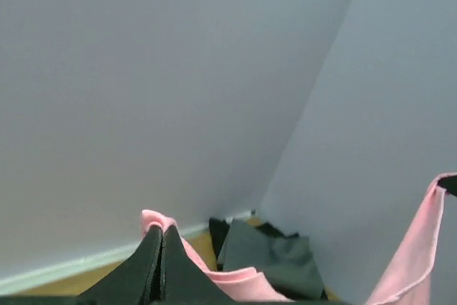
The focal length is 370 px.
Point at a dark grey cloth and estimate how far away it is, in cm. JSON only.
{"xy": [284, 258], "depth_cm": 92.3}
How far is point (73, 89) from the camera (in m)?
0.589
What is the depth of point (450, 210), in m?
0.732
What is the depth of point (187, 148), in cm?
81.9
